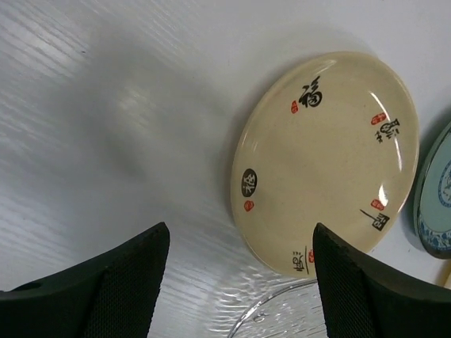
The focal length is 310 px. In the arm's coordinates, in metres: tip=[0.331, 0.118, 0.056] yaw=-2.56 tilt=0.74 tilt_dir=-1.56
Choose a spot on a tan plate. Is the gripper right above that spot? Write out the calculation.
Tan plate: pixel (327, 152)
Going straight down, the gripper lands at: (207, 201)
Offset right in the picture ≈ 0.087 m
Offset up in the picture ≈ 0.024 m
Picture right, in the arm's axes = (cos(yaw), sin(yaw)) = (cos(-2.56), sin(-2.56)) = (-0.836, -0.549)
Picture up, in the arm's axes = (-sin(yaw), cos(yaw)) = (0.549, -0.836)
Move = offset right · picture right + offset up · picture up = 0.087 · (-0.836, -0.549) + 0.024 · (0.549, -0.836) = (-0.060, -0.068) m
Target = tip + move = (0.331, 0.118) + (-0.060, -0.068) = (0.271, 0.050) m
Distance to move = √((-0.060)² + (-0.068)²) = 0.091 m
Lined up (within 0.02 m)? 0.091 ≥ 0.02, so no
